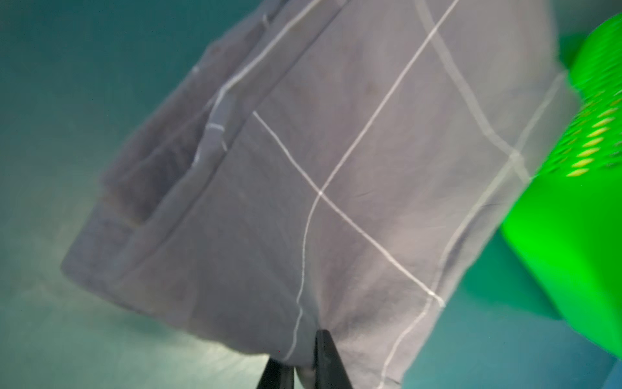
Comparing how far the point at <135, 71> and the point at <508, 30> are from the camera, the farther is the point at <508, 30>.
